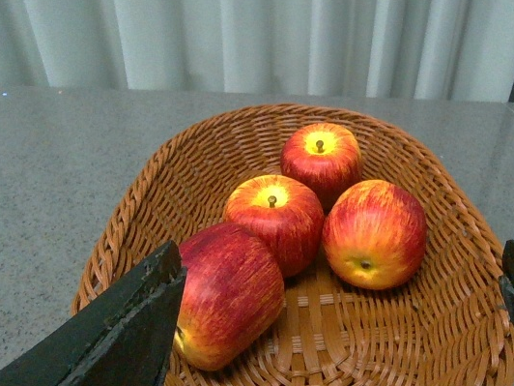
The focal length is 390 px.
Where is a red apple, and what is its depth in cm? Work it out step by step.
Position in the image: (273, 205)
Endpoints: (244, 181), (316, 251)
Size in pixels = sqrt((316 - 244)^2 + (251 - 181)^2) = 100 px
Physical size ≈ 6.8 cm
Distance from the camera = focal length * physical size / size in pixels = 390 * 6.8 / 100 = 26.5 cm
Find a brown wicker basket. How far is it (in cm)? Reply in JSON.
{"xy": [439, 333], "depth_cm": 22.4}
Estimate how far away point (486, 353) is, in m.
0.173
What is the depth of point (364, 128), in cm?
38.4
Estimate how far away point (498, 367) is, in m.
0.165
